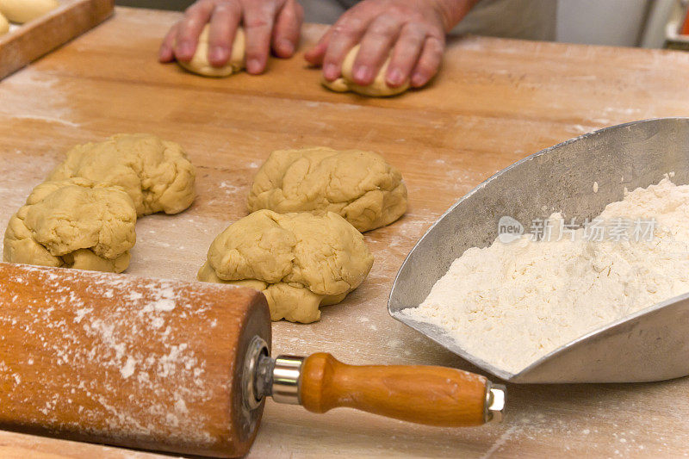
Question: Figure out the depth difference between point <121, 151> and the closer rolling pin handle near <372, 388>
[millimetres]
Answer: Close to 216 millimeters.

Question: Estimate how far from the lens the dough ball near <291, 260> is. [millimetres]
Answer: About 630 millimeters.

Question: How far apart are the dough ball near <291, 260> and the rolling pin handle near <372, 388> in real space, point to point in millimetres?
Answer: My estimate is 135 millimeters.

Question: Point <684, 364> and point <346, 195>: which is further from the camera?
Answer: The farther one is point <346, 195>.

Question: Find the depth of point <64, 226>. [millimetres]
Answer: It's 642 millimeters away.

